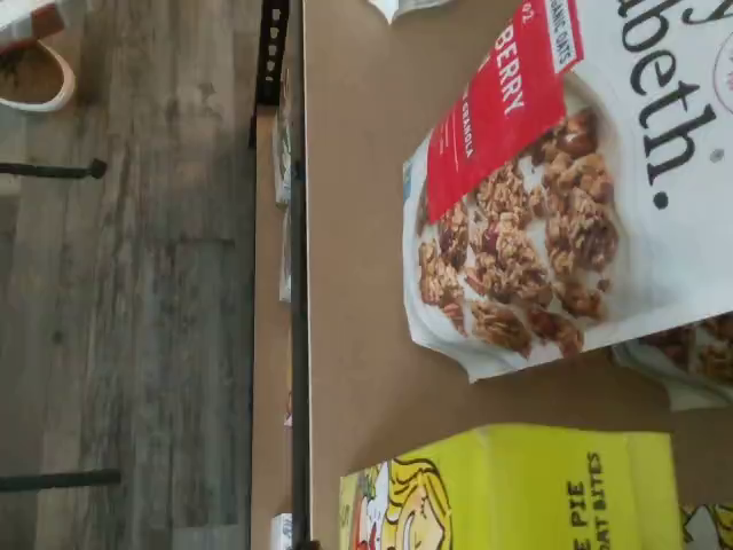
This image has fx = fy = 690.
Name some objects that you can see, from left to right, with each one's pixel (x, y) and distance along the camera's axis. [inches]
yellow snack box: [498, 487]; 6.0 in
white granola bag: [576, 195]; 8.5 in
white granola bag: [694, 361]; 11.7 in

